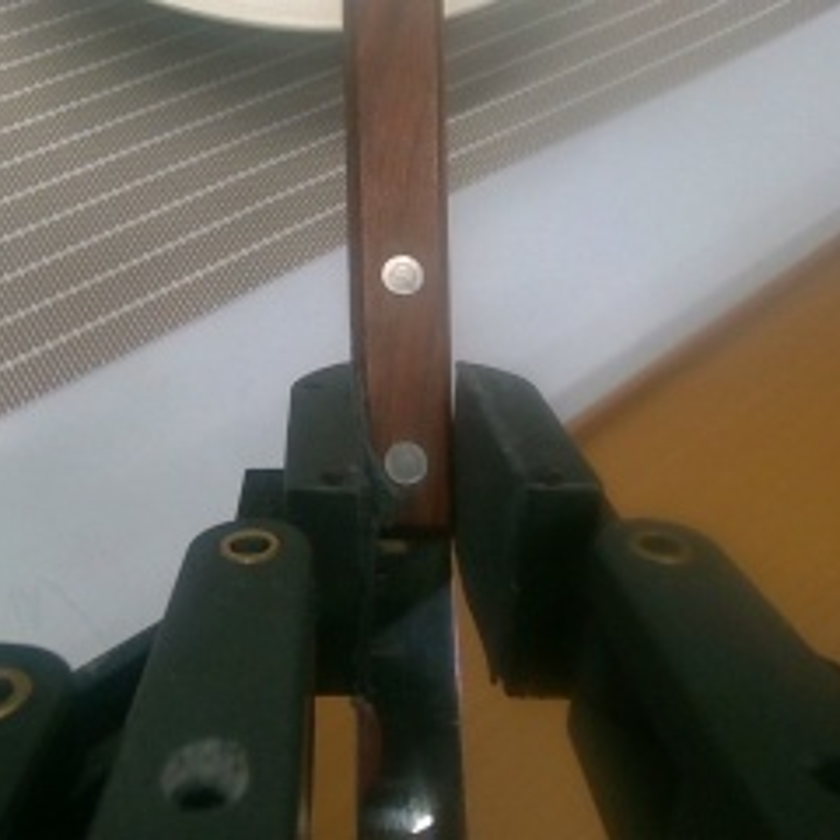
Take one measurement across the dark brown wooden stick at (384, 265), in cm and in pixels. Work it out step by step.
Real span ≈ 1.3 cm
Edge pixels: (350, 267), (444, 264)
Apparent span = sqrt((444 - 350)^2 + (267 - 264)^2) = 94 px
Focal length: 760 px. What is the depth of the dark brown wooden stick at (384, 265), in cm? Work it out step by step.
Depth = focal length * real span / apparent span = 760 * 1.3 / 94 = 10.5 cm
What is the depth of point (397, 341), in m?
0.100
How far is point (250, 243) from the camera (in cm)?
22.3
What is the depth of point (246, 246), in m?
0.223
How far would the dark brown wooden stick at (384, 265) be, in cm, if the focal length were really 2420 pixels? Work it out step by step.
Depth = focal length * real span / apparent span = 2420 * 1.3 / 94 = 33.5 cm
